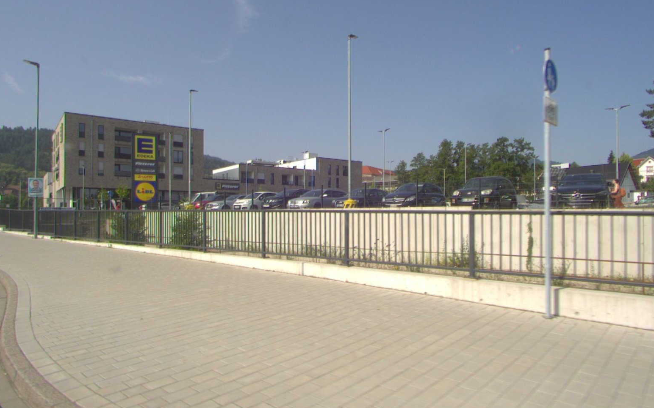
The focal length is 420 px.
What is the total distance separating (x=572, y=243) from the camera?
13.2 m

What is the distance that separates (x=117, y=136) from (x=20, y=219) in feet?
189

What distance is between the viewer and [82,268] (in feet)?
31.1

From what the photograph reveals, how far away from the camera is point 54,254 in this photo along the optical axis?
12309mm

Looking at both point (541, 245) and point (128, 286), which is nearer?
point (128, 286)

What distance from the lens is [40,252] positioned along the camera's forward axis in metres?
12.9

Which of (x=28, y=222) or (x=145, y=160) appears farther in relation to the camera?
(x=145, y=160)

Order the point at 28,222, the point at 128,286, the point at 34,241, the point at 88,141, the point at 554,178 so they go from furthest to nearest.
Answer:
1. the point at 88,141
2. the point at 28,222
3. the point at 34,241
4. the point at 554,178
5. the point at 128,286

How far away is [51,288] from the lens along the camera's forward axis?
714 centimetres

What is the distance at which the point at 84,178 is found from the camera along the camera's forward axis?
235 ft

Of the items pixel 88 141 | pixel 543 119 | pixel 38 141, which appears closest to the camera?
pixel 543 119

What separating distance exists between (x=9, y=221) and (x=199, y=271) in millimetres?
22115

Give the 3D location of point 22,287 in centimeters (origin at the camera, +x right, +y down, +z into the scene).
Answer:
(-539, 143, 731)

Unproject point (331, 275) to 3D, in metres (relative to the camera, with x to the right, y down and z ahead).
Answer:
(0.09, 1.31, 7.91)

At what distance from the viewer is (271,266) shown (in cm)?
905

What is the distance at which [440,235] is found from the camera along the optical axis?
52.6ft

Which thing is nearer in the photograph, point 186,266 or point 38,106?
point 186,266

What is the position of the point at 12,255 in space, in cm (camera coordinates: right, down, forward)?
(-915, 143, 1202)

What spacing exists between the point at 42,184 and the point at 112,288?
16.1 meters

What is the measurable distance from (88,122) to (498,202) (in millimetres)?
74837

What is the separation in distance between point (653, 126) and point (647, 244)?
63.3m

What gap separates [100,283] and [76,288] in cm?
46

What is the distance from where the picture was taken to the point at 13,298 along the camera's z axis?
6.50 m
